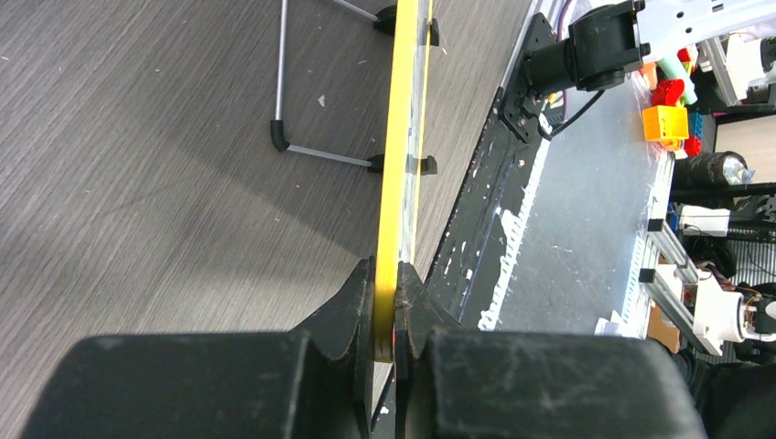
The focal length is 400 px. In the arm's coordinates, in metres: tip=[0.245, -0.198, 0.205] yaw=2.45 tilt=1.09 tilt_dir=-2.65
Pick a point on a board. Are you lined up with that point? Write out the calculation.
Board: pixel (400, 196)
Going straight down, the gripper lands at: (235, 263)
Error right in the image: about -0.016 m (measured in the arm's xy plane; from this camera angle, the point appears right of the landing spot)
Error up in the image: about 0.021 m
Image right, in the arm's axes = (cos(yaw), sin(yaw)) = (cos(2.45), sin(2.45)) = (-0.770, 0.638)
Image up, in the arm's axes = (-sin(yaw), cos(yaw)) = (-0.638, -0.770)
Move = error right * image right + error up * image up = -0.016 * (-0.770, 0.638) + 0.021 * (-0.638, -0.770) = (-0.001, -0.026) m
Goal = tip + move = (0.245, -0.198) + (-0.001, -0.026) = (0.244, -0.224) m
Distance to move = sqrt((-0.001)^2 + (-0.026)^2) = 0.026 m
Lined up (within 0.02 m)? 0.026 >= 0.02, so no
